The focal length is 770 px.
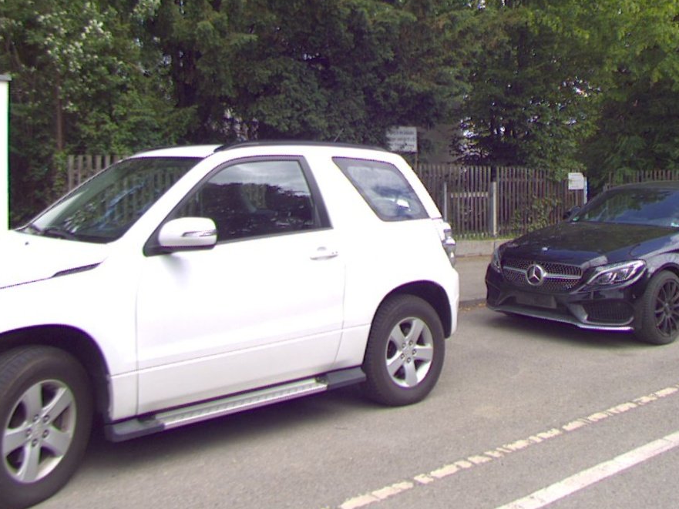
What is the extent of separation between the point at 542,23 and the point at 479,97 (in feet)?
5.61

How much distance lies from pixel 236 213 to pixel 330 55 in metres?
5.14

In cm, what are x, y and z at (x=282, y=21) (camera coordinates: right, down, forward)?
(-74, -289, 962)

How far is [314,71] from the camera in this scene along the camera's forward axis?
33.4 feet

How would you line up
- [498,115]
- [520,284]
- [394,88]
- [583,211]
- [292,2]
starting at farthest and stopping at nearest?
[498,115] > [394,88] > [292,2] > [583,211] > [520,284]

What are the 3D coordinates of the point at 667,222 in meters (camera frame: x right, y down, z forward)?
(3.22, -0.31, 7.48)

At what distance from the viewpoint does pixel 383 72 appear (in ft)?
37.3

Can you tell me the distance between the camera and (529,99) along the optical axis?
1289cm

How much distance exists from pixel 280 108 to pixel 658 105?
1171cm

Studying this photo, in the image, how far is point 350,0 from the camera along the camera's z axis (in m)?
9.55

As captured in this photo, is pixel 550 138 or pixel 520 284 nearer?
pixel 520 284

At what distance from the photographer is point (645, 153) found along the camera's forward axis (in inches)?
761

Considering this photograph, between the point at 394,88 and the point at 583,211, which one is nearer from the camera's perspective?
the point at 583,211

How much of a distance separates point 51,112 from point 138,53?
51.8 inches

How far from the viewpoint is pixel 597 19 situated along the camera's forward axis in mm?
12235

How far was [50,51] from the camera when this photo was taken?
28.0 feet

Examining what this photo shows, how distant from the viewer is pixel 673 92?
726 inches

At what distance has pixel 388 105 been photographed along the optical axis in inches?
437

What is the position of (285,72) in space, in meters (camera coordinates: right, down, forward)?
(-0.71, -2.27, 9.78)

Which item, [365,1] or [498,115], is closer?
[365,1]

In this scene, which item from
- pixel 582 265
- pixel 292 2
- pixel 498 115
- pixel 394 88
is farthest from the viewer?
pixel 498 115

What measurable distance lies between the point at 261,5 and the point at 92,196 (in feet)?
16.4

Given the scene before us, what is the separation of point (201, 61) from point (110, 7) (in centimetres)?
139
